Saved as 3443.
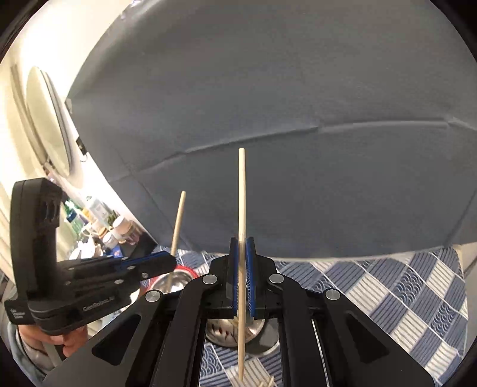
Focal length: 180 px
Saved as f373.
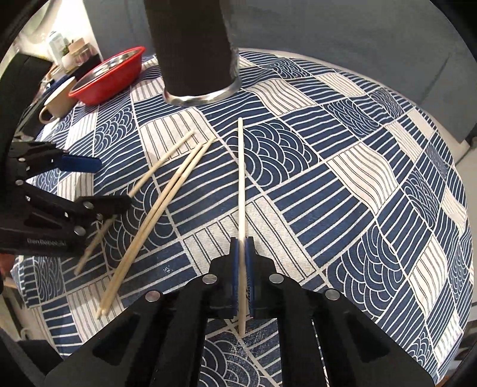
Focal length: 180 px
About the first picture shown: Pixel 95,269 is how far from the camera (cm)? approx. 13.0 cm
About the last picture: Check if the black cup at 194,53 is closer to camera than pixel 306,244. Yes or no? no
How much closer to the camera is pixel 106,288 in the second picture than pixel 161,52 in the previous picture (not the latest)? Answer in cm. 7.3 cm
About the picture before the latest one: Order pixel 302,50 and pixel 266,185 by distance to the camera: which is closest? pixel 302,50
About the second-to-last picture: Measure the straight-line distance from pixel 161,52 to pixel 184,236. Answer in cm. approx. 46.6 cm
